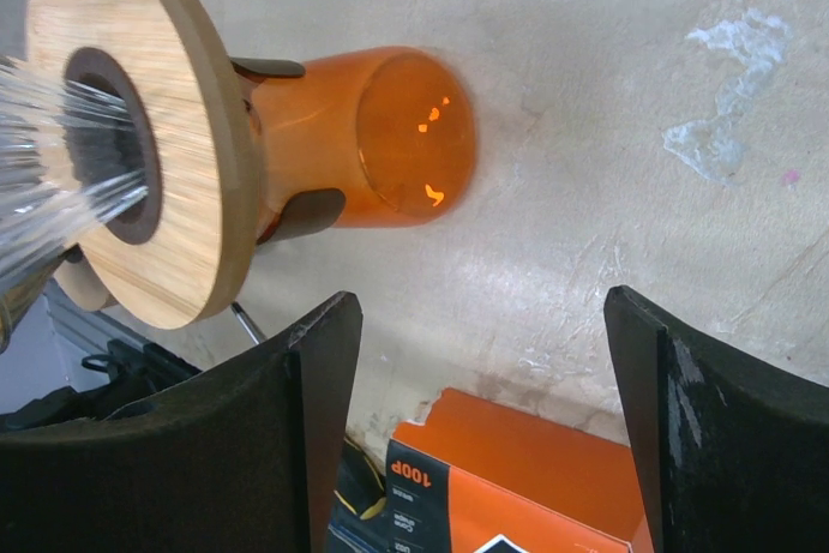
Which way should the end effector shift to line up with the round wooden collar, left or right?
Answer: Left
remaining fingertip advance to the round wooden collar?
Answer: 2.9 cm
